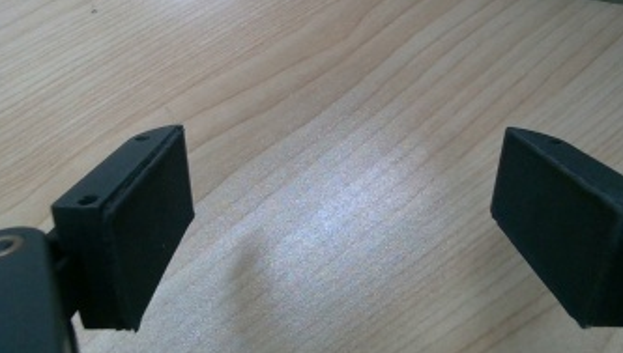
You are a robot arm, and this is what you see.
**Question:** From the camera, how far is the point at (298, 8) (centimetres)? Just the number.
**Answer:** 17.0

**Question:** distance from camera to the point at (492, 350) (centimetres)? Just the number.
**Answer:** 11.1

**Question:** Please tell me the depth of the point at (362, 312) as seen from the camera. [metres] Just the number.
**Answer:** 0.118

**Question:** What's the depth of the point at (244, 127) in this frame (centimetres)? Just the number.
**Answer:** 14.8

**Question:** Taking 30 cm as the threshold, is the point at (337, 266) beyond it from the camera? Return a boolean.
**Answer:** False

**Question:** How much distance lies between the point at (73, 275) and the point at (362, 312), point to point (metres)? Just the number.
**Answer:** 0.075

